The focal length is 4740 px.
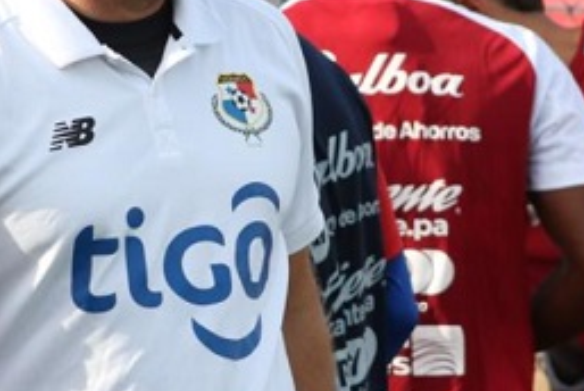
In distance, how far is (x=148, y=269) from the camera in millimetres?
5555

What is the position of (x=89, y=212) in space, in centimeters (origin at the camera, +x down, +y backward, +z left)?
(2, -548, 23)

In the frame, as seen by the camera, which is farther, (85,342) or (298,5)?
(298,5)

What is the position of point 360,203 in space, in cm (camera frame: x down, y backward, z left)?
(1, -732, -11)

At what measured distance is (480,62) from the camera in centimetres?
870

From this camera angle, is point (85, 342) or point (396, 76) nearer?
point (85, 342)

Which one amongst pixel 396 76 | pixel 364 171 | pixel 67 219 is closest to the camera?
pixel 67 219

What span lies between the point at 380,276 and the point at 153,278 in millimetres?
1917

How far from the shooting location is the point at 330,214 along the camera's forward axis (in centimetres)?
731

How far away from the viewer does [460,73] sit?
28.5 ft

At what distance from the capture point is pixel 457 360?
880 centimetres

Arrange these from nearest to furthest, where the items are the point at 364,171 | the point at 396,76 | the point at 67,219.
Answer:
the point at 67,219 → the point at 364,171 → the point at 396,76

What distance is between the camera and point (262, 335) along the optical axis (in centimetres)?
579

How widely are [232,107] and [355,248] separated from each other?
1552 mm

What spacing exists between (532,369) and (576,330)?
0.12m

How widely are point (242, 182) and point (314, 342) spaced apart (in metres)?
0.63

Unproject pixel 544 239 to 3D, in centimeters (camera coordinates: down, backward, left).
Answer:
(9, -1016, -54)

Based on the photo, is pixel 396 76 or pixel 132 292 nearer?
pixel 132 292

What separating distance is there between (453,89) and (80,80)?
3.10m

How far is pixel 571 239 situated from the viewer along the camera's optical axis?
887cm

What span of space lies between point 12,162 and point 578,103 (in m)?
3.40

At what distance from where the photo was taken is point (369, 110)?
8.01 m

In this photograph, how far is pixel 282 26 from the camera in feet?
20.6
